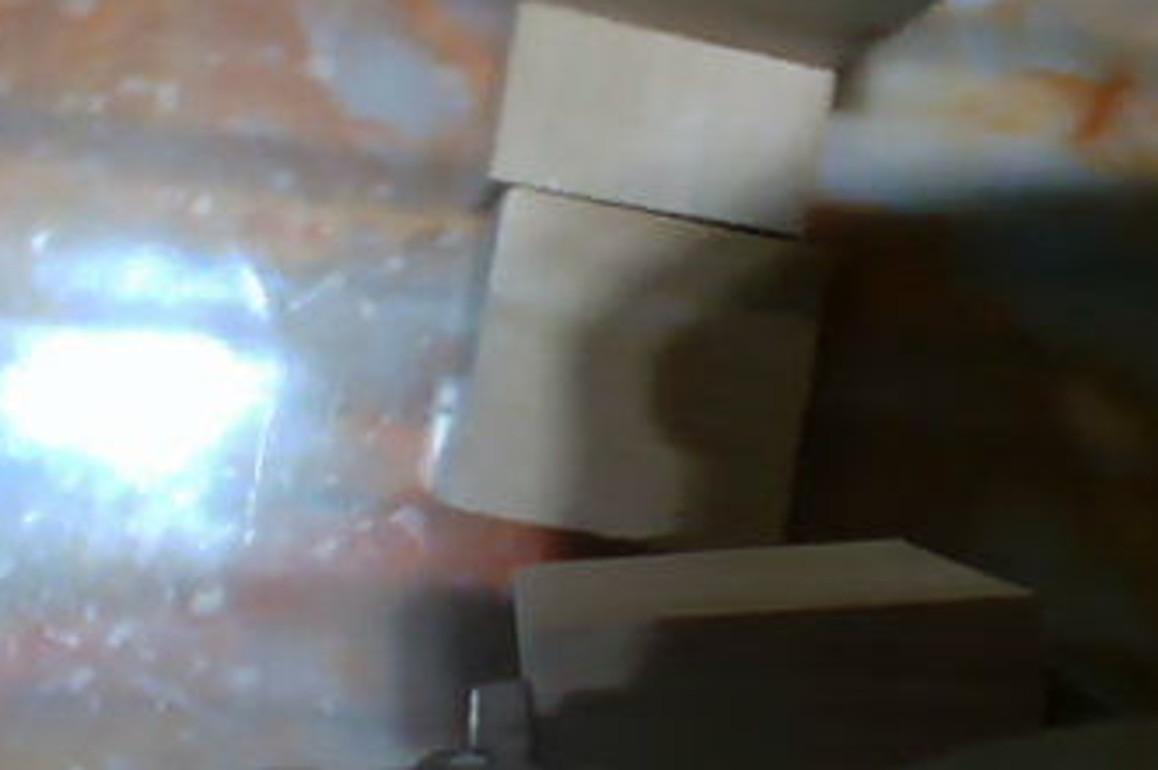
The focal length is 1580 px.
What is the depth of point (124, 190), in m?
0.329
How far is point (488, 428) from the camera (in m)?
0.278
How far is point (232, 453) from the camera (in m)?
0.330
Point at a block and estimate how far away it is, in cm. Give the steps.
Pixel: (662, 124)
Endpoints: (506, 88), (815, 151)
Apparent span = √((815 - 506)² + (151 - 88)²) = 315 px
Real span ≈ 5.7 cm
Distance from the camera = focal length · real span / apparent span = 1580 · 5.7 / 315 = 28.6 cm
